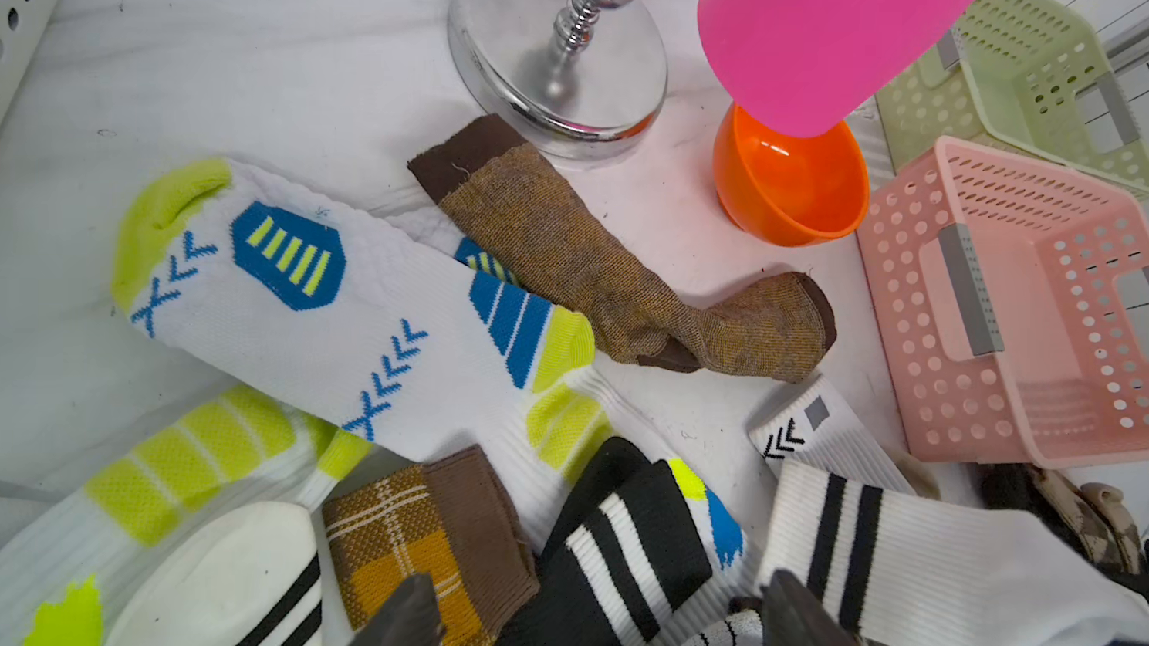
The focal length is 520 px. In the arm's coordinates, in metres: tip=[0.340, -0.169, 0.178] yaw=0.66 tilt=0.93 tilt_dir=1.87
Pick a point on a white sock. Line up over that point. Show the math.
White sock: pixel (950, 581)
Going straight down, the gripper lands at: (438, 552)
Offset right in the image ≈ 0.223 m
Offset up in the image ≈ -0.014 m
Image right, in the arm's axes = (cos(yaw), sin(yaw)) = (cos(0.66), sin(0.66)) = (0.790, 0.613)
Image up, in the arm's axes = (-sin(yaw), cos(yaw)) = (-0.613, 0.790)
Move = offset right · image right + offset up · image up = 0.223 · (0.790, 0.613) + (-0.014) · (-0.613, 0.790) = (0.185, 0.126) m
Target = tip + move = (0.340, -0.169) + (0.185, 0.126) = (0.525, -0.043) m
Distance to move = √(0.185² + 0.126²) = 0.224 m
Lined up already (within 0.02 m)? 0.224 ≥ 0.02, so no
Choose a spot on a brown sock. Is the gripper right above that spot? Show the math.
Brown sock: pixel (487, 176)
Going straight down, the gripper lands at: (438, 552)
Offset right in the image ≈ 0.005 m
Offset up in the image ≈ 0.157 m
Image right, in the arm's axes = (cos(yaw), sin(yaw)) = (cos(0.66), sin(0.66)) = (0.790, 0.613)
Image up, in the arm's axes = (-sin(yaw), cos(yaw)) = (-0.613, 0.790)
Move = offset right · image right + offset up · image up = 0.005 · (0.790, 0.613) + 0.157 · (-0.613, 0.790) = (-0.092, 0.127) m
Target = tip + move = (0.340, -0.169) + (-0.092, 0.127) = (0.248, -0.042) m
Distance to move = √((-0.092)² + 0.127²) = 0.157 m
Lined up (within 0.02 m)? 0.157 ≥ 0.02, so no
